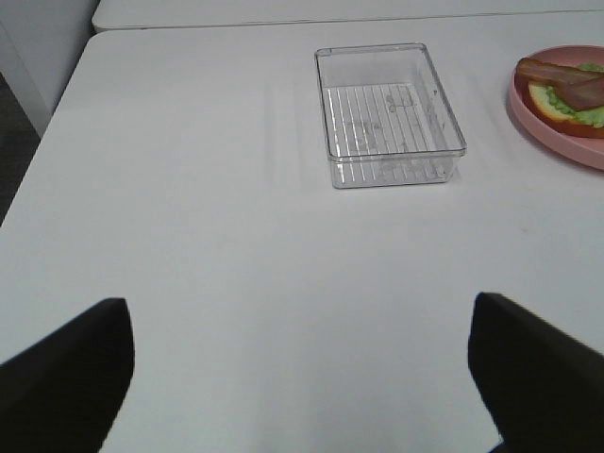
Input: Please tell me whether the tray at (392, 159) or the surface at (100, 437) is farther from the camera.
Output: the tray at (392, 159)
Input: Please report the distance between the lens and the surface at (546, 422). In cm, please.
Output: 8.9 centimetres
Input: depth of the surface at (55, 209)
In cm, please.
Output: 46.7 centimetres
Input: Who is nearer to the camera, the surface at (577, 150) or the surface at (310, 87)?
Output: the surface at (577, 150)
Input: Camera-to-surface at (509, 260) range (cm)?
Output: 41.9 centimetres
